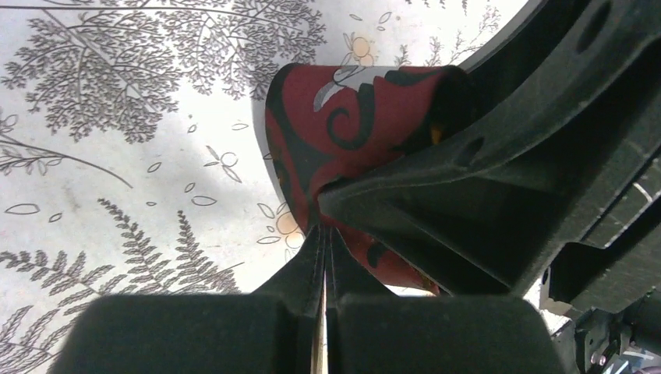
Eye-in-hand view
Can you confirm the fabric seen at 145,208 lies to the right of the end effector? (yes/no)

No.

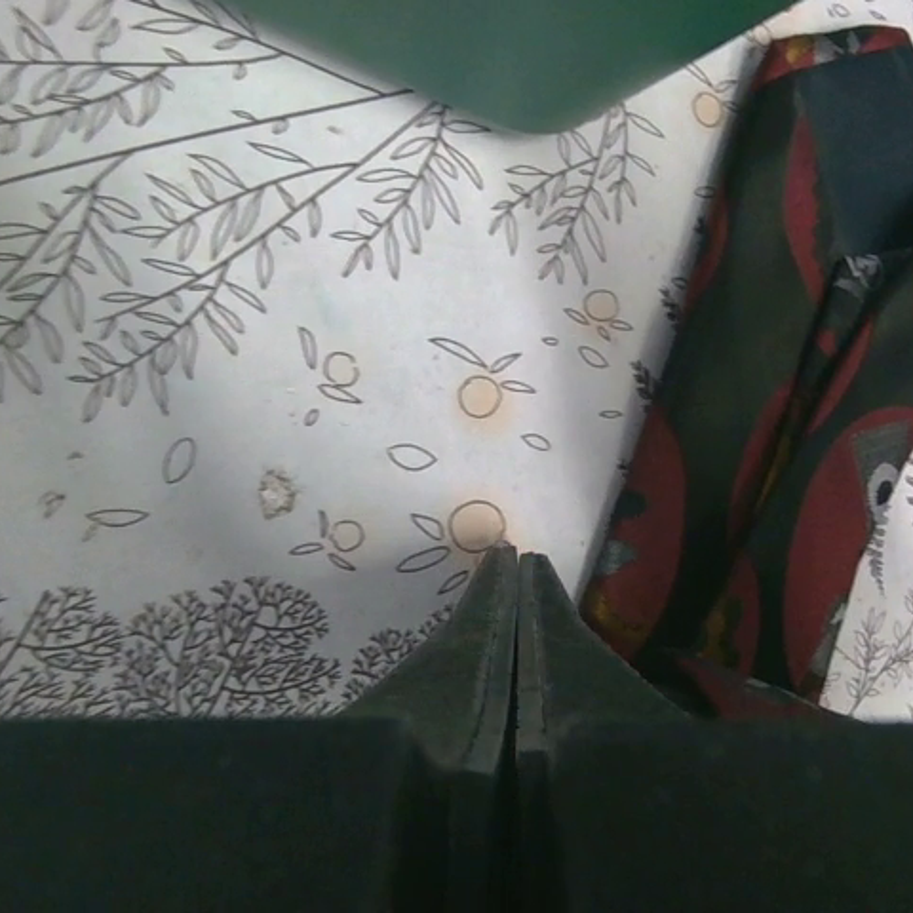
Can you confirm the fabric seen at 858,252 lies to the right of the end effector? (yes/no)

Yes.

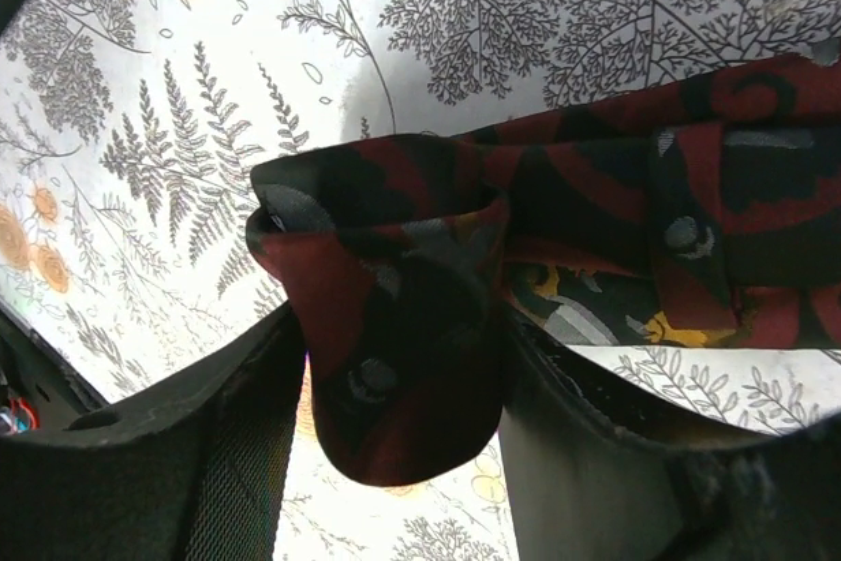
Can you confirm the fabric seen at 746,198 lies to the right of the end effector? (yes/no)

Yes.

